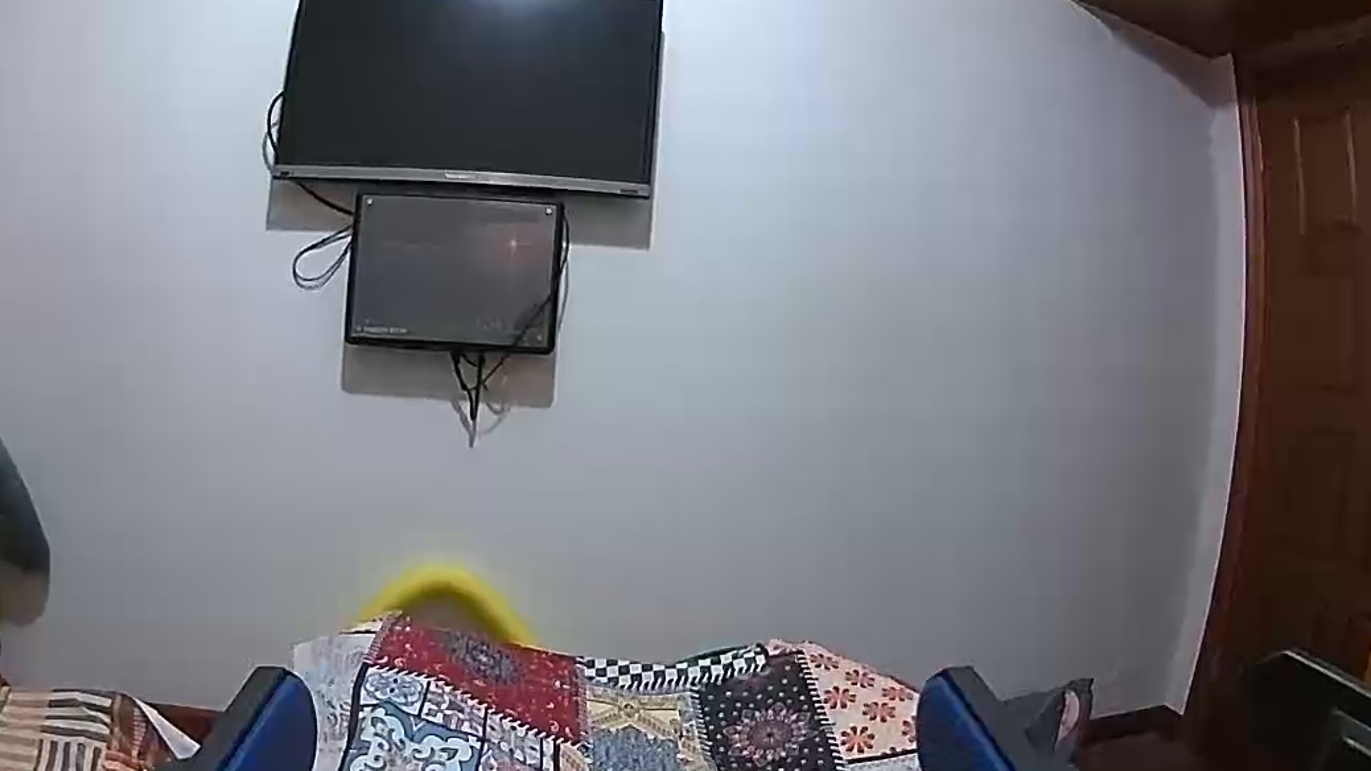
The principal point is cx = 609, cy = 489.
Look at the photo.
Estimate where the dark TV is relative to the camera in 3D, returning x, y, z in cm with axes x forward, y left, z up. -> (140.1, 27.6, 70.8)
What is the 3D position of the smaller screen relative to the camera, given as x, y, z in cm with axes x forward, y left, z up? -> (144.2, 29.2, 33.6)
